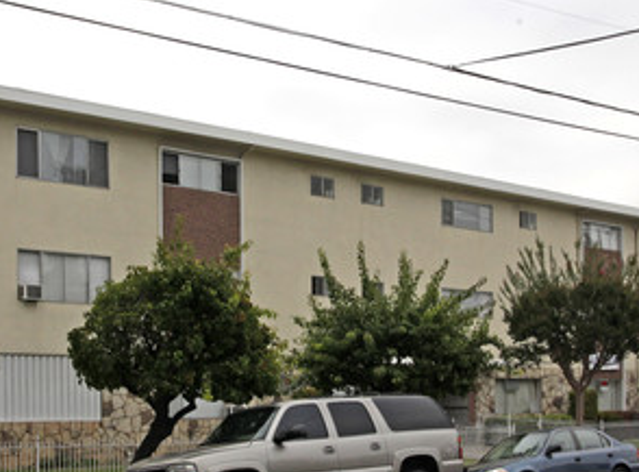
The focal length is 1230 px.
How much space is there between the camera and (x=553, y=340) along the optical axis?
93.6 ft

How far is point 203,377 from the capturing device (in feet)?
64.1

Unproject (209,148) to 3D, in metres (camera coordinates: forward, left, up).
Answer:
(32.46, 2.92, 2.31)

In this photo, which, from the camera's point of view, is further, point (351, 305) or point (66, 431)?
point (66, 431)

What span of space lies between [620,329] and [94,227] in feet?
40.8

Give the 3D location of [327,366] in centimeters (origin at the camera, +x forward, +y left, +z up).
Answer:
(2351, -13, -247)

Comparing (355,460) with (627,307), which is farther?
(627,307)

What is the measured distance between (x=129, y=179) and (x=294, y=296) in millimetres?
6571

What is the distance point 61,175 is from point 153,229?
291cm

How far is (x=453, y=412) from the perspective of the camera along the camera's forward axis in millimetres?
34394

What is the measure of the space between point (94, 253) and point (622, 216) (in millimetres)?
23779

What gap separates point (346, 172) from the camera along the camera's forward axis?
36460mm

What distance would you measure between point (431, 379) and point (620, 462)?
3.66 m

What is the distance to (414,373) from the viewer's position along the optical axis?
23.2m

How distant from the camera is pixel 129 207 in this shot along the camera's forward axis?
99.5 ft

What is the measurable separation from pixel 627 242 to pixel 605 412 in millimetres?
6981

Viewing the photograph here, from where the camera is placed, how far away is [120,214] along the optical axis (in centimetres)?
3012

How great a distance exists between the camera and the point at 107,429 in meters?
29.5

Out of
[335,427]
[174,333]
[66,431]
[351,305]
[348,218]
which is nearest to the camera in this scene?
[335,427]

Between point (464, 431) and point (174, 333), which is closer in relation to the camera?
point (174, 333)

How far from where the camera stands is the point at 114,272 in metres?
29.8

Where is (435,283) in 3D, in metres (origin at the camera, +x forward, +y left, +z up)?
(24.36, -2.26, -0.93)

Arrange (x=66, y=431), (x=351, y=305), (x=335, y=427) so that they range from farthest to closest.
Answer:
(x=66, y=431) → (x=351, y=305) → (x=335, y=427)
